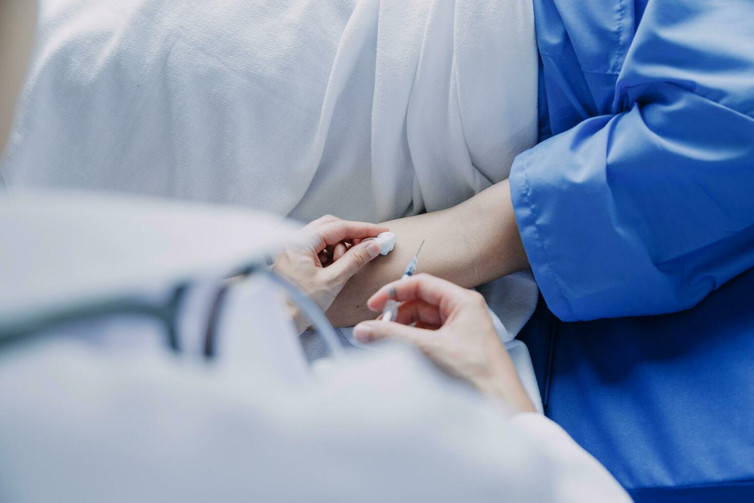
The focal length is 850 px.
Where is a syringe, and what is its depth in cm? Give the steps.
Location: (391, 302)
Opposite edges: (384, 321), (423, 239)
Span in the image = √((423 - 384)² + (321 - 239)²) = 91 px
Actual span ≈ 7.5 cm
Depth = focal length × actual span / span in the image = 850 × 7.5 / 91 = 70.1 cm
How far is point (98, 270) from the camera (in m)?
0.444
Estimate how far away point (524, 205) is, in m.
0.811
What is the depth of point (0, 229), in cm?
44.2
